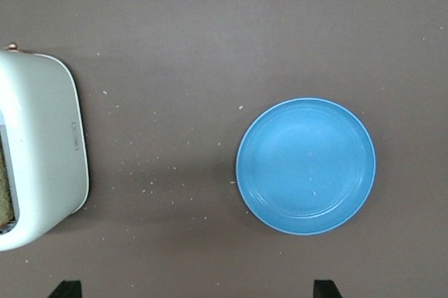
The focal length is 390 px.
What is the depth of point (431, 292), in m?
0.607
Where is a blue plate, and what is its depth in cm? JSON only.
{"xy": [306, 154], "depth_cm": 57.1}
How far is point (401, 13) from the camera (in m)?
0.550
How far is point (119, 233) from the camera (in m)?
0.593
